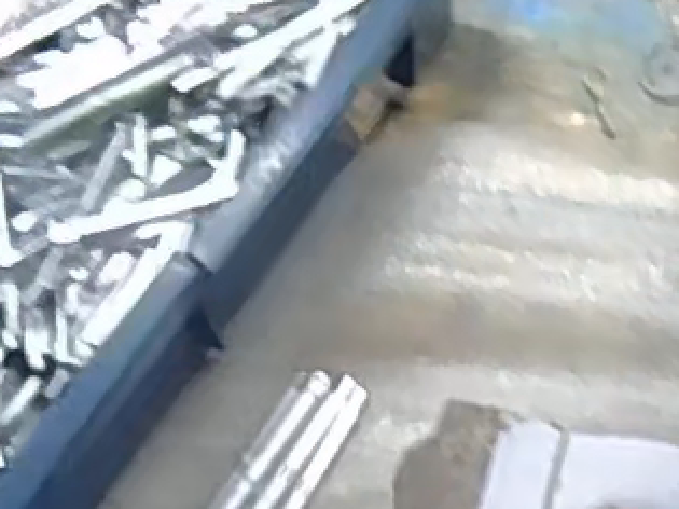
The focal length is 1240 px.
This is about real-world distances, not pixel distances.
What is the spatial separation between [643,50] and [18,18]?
0.27 metres

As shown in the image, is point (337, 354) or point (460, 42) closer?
point (337, 354)

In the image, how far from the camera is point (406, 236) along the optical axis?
49.5 cm

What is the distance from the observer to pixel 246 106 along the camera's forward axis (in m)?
0.51

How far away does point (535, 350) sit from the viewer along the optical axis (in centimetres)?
47.2

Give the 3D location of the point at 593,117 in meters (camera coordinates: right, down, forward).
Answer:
(0.110, -0.060, 0.530)

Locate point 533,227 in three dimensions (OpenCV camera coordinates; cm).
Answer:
(7.7, -1.1, 48.6)

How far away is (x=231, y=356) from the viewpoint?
48.9cm

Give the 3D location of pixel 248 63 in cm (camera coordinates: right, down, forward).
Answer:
(-3.6, -7.8, 51.7)

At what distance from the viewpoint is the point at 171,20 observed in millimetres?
533

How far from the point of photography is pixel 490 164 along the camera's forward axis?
0.50 meters

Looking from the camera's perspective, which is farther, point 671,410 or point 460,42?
point 460,42

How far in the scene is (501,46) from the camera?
558mm

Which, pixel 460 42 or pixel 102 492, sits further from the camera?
pixel 460 42

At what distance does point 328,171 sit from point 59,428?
0.17 meters

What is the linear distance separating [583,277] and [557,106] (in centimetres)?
9.6

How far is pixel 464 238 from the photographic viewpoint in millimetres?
487

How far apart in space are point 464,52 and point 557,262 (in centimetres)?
12.8

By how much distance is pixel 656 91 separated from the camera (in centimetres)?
53.1

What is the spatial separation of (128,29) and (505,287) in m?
0.19

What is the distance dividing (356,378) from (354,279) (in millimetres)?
40
